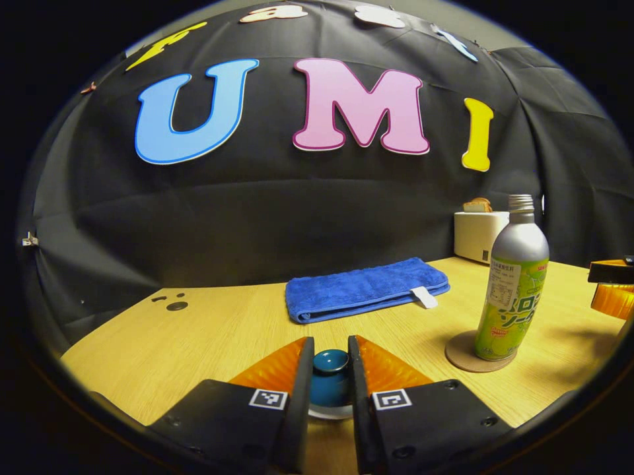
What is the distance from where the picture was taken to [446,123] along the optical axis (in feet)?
1.48

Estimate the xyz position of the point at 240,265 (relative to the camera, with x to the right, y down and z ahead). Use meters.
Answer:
(-0.180, 0.073, 0.464)

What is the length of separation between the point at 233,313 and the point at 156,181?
0.37 metres

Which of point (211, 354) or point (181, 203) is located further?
point (181, 203)

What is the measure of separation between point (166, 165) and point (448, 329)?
0.63 m

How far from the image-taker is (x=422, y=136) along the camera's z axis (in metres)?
0.44

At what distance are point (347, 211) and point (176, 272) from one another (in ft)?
1.50

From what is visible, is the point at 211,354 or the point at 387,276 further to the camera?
the point at 387,276

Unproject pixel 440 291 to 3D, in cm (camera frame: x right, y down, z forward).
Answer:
(24.0, 12.0, 35.0)

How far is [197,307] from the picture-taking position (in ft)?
1.19

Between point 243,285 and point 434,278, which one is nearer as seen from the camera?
point 434,278

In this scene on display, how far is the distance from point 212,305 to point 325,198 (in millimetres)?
352

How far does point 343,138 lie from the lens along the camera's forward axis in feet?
1.36

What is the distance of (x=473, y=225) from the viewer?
486mm

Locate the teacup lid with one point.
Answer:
[330,380]

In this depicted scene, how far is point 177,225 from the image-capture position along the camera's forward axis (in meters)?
0.41

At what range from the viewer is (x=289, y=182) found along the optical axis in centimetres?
42.8

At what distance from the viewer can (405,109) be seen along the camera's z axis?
1.364ft
